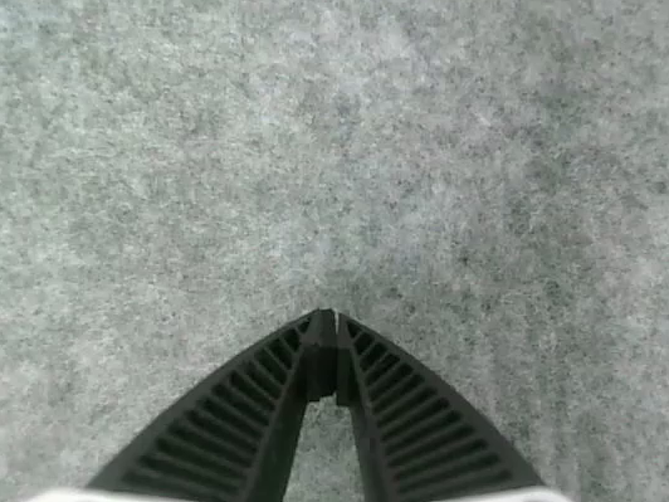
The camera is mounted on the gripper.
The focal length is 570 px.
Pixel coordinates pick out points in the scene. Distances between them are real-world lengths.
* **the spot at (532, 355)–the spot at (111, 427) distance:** 10.4 centimeters.
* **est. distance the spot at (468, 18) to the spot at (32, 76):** 11.6 centimeters.
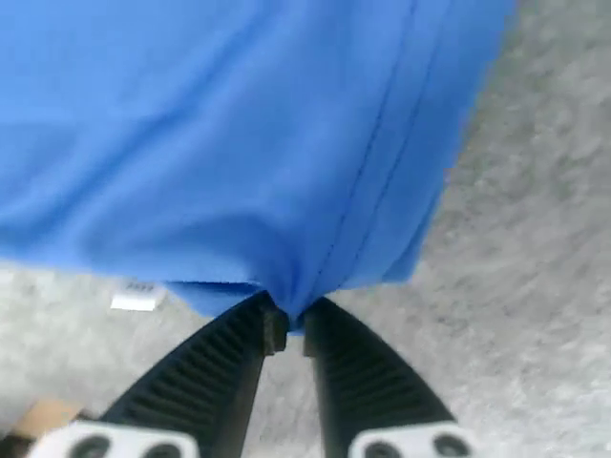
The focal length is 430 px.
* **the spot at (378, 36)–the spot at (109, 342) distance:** 16.2 centimeters.
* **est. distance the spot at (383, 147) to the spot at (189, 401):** 7.4 centimeters.
